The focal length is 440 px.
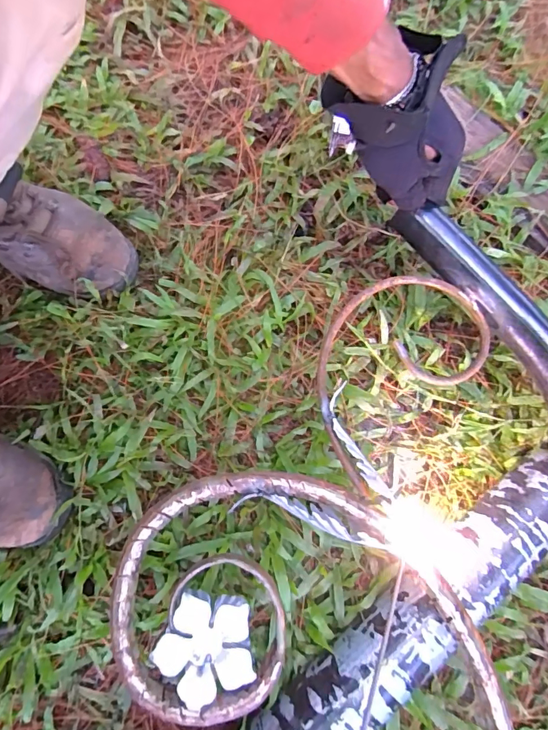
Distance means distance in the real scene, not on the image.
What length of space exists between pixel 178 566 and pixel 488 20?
0.81 meters

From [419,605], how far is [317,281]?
14.00 inches

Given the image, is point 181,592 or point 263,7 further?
point 181,592

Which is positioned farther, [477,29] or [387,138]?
[477,29]

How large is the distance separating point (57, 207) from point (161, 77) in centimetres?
24.1

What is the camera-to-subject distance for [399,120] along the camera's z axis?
332 millimetres

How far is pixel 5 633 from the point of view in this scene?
434mm

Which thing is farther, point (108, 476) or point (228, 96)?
point (228, 96)

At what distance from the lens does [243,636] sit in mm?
348

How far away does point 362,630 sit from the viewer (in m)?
0.41

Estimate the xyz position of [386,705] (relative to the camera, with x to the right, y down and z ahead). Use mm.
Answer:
(99, 299, 386)

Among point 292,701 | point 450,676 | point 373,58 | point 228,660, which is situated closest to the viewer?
point 373,58

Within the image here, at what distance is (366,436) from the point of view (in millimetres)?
487

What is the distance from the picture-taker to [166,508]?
1.257 feet

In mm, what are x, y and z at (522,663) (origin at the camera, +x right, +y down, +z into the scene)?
(248, 297, 440)

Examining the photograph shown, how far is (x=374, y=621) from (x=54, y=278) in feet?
1.60

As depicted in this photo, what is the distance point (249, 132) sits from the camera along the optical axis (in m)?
0.58

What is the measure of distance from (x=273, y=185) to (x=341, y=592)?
483 millimetres

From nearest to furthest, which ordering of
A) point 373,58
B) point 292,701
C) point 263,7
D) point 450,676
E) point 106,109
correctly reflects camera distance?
1. point 263,7
2. point 373,58
3. point 292,701
4. point 450,676
5. point 106,109

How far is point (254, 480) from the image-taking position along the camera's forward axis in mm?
390

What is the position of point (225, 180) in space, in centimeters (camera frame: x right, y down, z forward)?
(-6.4, -24.0, 57.8)

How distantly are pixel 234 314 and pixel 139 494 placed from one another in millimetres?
222

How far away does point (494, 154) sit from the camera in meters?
0.54
